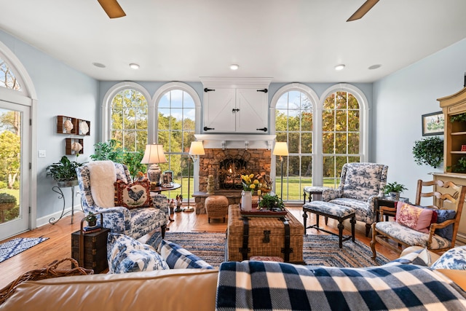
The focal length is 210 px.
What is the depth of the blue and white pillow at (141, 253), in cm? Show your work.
Edge pixels: (108, 265), (168, 265)
Physical size ≈ 24.9 cm
Size in pixels = 168 - 108 = 60 px
Depth = focal length × physical size / size in pixels = 210 × 24.9 / 60 = 87.2 cm
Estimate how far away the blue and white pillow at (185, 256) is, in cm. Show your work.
Edge pixels: (161, 240), (212, 268)
Physical size ≈ 25.4 cm
Size in pixels = √((212 - 161)² + (268 - 240)²) = 58 px
Depth = focal length × physical size / size in pixels = 210 × 25.4 / 58 = 92.0 cm
